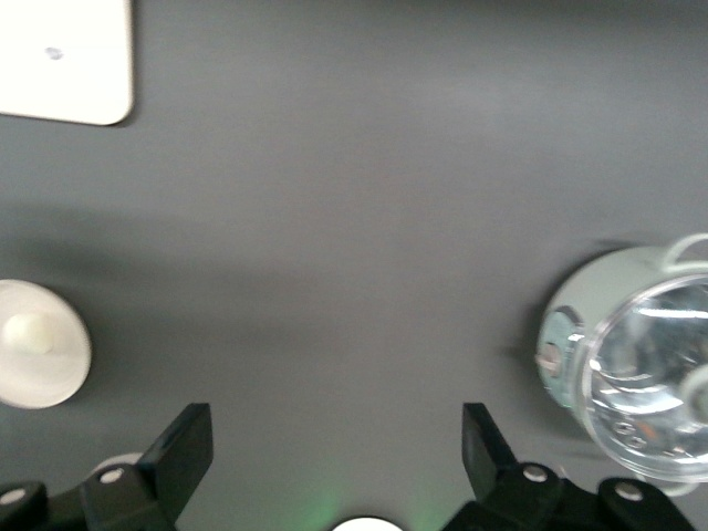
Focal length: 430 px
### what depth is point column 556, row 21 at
About 49.0 centimetres from the camera.

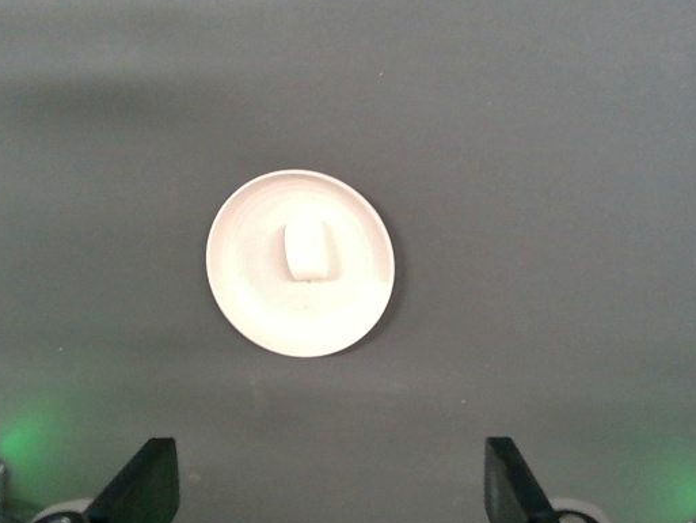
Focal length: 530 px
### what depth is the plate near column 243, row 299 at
About 56.7 centimetres from the camera.

